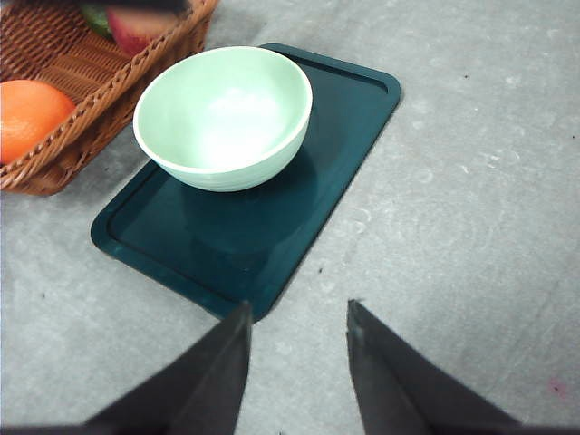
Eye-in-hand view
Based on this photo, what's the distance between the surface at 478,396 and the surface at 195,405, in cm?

roughly 5.1 cm

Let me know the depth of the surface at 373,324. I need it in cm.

roughly 10.7 cm

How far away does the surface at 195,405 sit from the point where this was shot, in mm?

roughly 74 mm

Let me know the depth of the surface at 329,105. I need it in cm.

roughly 37.7 cm

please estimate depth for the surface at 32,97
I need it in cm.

roughly 31.8 cm

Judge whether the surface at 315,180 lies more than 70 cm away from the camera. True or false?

false

